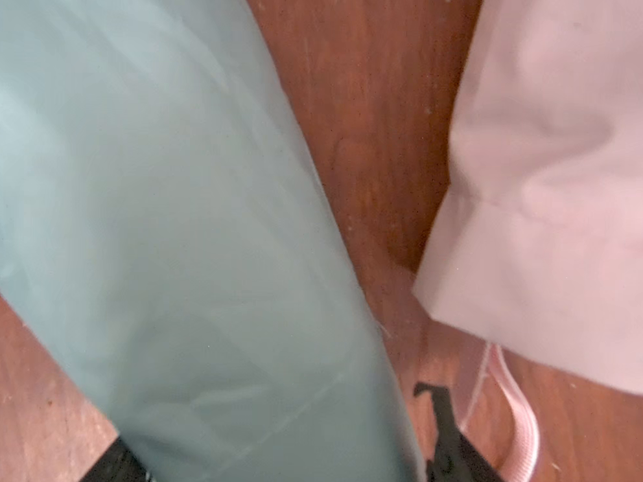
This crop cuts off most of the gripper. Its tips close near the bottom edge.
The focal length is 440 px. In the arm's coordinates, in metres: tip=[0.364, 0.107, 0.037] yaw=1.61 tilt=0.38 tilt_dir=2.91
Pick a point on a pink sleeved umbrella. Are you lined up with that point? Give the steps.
Pink sleeved umbrella: pixel (634, 127)
Spot straight below the gripper: (293, 397)
Gap right in the image ≈ 0.062 m
Gap up in the image ≈ 0.067 m
Image right, in the arm's axes = (cos(yaw), sin(yaw)) = (cos(1.61), sin(1.61)) = (-0.039, 0.999)
Image up, in the arm's axes = (-sin(yaw), cos(yaw)) = (-0.999, -0.039)
Move = gap right × image right + gap up × image up = 0.062 × (-0.039, 0.999) + 0.067 × (-0.999, -0.039) = (-0.069, 0.059) m
Goal = tip + move = (0.364, 0.107) + (-0.069, 0.059) = (0.295, 0.166) m
Distance to move = √((-0.069)² + 0.059²) = 0.091 m
Lined up (within 0.02 m)? 0.091 ≥ 0.02, so no
